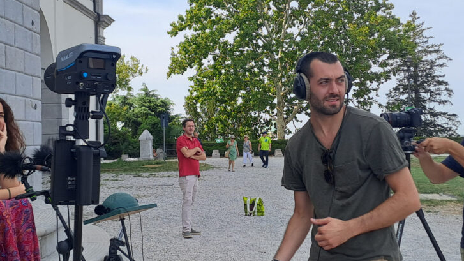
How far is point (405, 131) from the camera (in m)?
3.719
